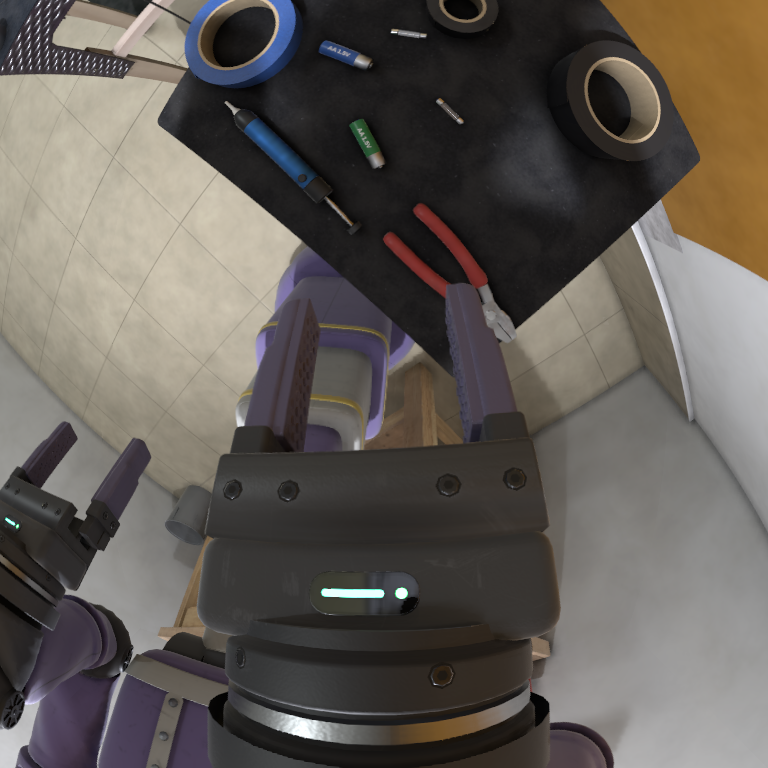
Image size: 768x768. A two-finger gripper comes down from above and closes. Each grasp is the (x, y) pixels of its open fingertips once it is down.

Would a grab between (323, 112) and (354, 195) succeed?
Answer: No

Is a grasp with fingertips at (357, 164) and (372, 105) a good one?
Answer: No

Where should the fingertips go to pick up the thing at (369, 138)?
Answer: [[351, 153], [387, 136]]

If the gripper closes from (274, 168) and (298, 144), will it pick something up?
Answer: Yes

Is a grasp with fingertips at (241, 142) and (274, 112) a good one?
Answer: Yes

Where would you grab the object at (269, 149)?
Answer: [[262, 161], [291, 131]]

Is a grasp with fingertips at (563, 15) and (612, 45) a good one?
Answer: No

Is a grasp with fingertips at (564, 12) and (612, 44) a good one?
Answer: No

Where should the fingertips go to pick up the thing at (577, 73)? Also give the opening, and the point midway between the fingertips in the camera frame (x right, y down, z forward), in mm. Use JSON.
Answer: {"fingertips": [[616, 126], [628, 168]], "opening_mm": 44, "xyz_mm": [227, -225, 238]}

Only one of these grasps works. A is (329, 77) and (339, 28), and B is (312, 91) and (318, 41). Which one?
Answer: A

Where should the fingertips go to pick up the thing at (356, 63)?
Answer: [[338, 72], [356, 42]]

